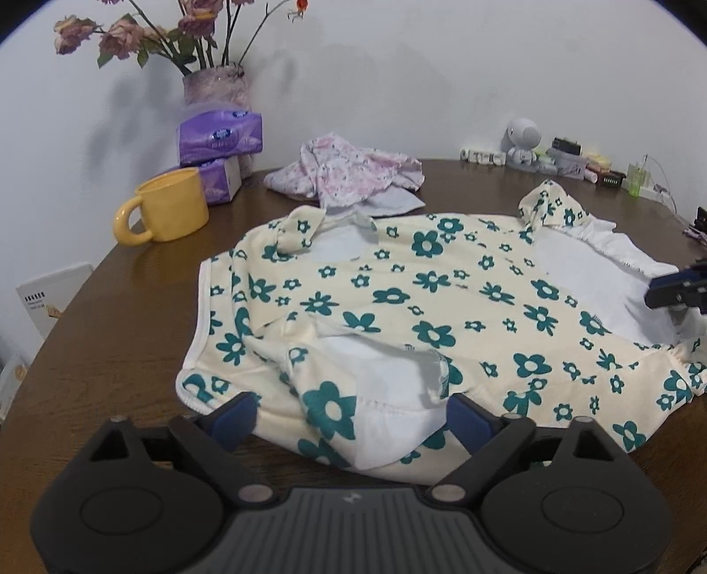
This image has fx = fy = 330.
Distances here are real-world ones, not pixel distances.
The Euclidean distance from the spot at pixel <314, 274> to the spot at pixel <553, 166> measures 0.749 metres.
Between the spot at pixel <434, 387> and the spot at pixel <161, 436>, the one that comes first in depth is the spot at pixel <161, 436>.
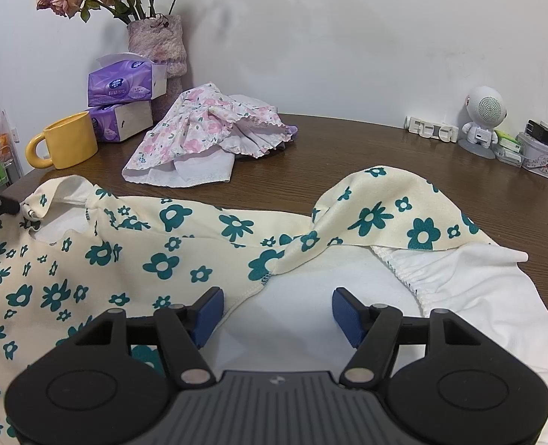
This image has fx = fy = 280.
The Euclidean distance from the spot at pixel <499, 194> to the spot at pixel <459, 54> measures 0.310 metres.
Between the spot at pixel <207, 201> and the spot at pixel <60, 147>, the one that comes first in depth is the spot at pixel <207, 201>.
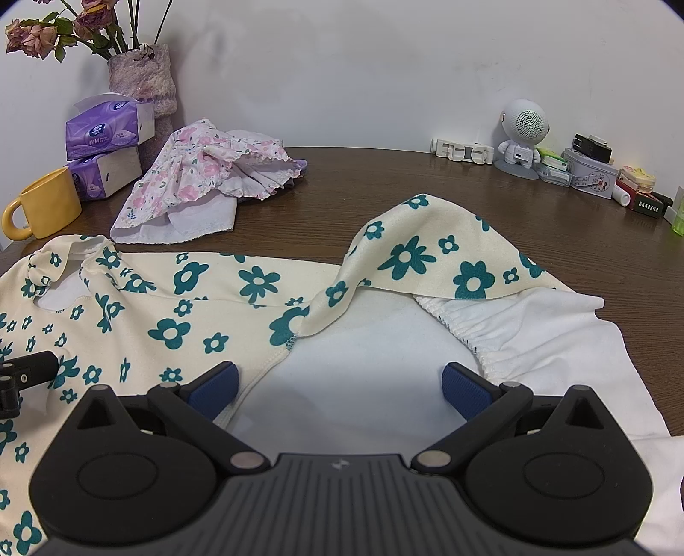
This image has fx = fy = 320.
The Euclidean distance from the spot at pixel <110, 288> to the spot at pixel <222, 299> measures 0.087 metres.
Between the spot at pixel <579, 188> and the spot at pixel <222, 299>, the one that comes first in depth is the spot at pixel <222, 299>.
